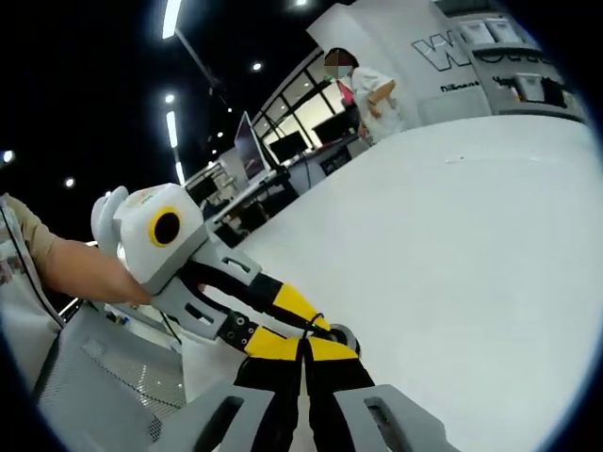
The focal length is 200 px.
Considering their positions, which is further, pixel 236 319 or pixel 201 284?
pixel 201 284

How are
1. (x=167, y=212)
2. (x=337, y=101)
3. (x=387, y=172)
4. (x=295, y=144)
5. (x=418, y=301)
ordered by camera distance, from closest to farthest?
(x=167, y=212) → (x=418, y=301) → (x=387, y=172) → (x=295, y=144) → (x=337, y=101)

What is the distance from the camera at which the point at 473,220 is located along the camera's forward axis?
165mm

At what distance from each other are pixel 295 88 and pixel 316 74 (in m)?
0.54

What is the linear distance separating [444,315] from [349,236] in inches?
7.34

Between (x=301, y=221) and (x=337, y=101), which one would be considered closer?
(x=301, y=221)

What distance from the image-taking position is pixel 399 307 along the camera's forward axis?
14.6cm

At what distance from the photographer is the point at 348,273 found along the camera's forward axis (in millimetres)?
221

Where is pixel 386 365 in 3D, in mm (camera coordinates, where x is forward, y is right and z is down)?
(110, 58, 89)

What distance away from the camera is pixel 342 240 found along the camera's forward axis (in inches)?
11.33

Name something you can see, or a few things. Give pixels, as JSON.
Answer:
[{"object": "person", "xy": [363, 79]}]

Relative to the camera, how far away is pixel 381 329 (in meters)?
0.14

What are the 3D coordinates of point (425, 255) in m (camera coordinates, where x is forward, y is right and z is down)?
(0.175, 0.123, 0.017)

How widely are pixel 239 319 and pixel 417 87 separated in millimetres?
2387

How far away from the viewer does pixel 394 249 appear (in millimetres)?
211

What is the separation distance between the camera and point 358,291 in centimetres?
18.9

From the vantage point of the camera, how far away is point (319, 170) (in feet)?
6.14

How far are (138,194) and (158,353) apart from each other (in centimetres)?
25.1
